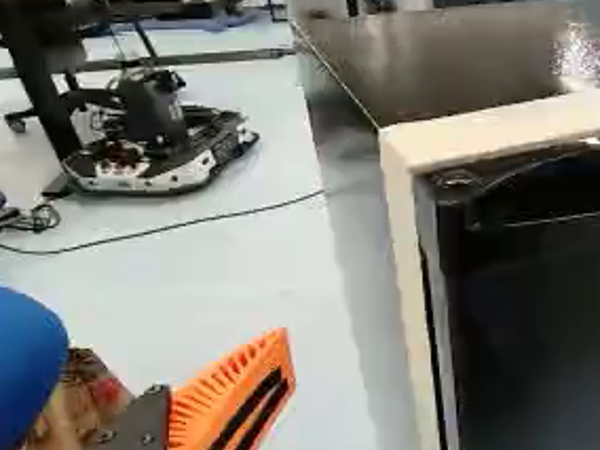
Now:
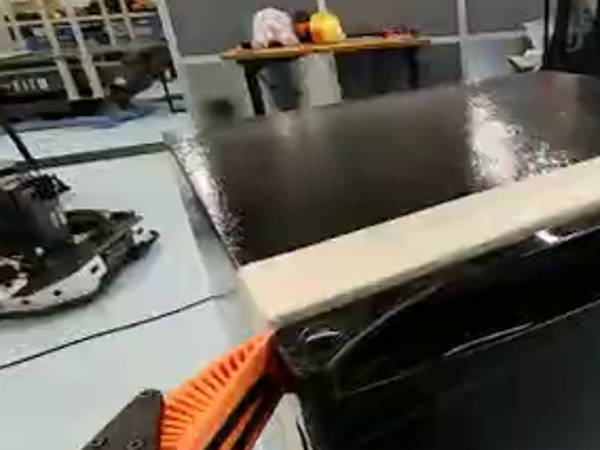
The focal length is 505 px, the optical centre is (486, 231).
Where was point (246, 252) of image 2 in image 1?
[383, 118]
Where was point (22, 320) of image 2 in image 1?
[144, 198]
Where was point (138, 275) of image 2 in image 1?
[242, 172]
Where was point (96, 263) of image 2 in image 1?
[206, 155]
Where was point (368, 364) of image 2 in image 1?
[494, 211]
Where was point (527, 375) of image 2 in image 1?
out of view
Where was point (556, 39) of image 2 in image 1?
out of view
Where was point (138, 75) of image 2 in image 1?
out of view
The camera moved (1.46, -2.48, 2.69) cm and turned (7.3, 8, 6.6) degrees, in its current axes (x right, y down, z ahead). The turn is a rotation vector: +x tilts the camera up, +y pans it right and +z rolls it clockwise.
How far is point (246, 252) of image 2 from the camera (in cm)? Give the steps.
Match in image 1: (383, 118)
Lens distortion: small
Without the rotation = (383, 118) rotated by (-7.3, -8, -6.6) degrees = (301, 198)
Parallax in x = 301 - 246 = 55 px
Pixels from centre = 301 - 486 = -185 px
Depth = (focal length · move right - pixels from centre · move ahead) / parallax = (505 · 1.46 - (-185) · 2.69) / 55 = (737.3 - (-497.65)) / 55 = 1234.95 / 55 = 22.5 cm
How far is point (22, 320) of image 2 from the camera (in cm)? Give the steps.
Match in image 1: (144, 198)
Lens distortion: too large to triangulate
Depth ≈ 160.1 cm
